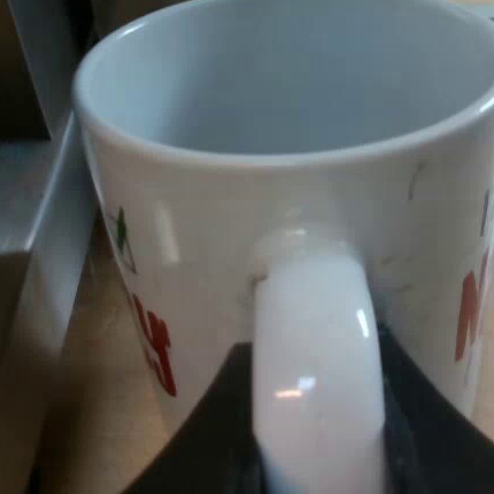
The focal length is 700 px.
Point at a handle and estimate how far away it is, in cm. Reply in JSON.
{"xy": [317, 376], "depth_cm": 8.7}
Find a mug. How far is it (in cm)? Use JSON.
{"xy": [296, 143], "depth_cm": 17.3}
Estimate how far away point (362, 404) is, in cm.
8.6
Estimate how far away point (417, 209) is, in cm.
11.1
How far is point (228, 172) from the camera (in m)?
0.101
